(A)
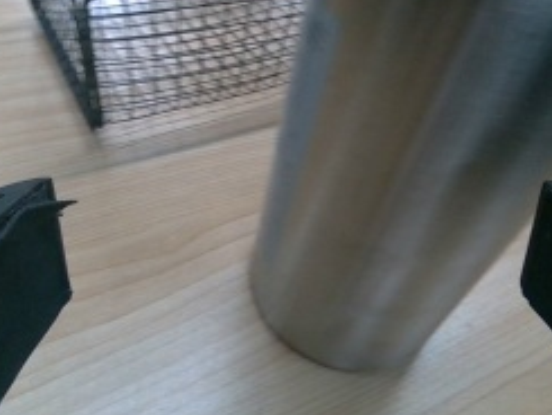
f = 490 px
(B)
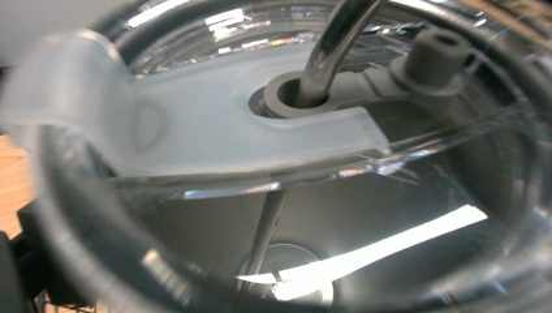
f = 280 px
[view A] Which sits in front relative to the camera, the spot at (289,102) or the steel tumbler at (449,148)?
Looks like the steel tumbler at (449,148).
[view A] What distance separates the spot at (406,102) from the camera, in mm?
It's roughly 112mm from the lens.
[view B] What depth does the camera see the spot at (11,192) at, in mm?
I'd say 232mm.
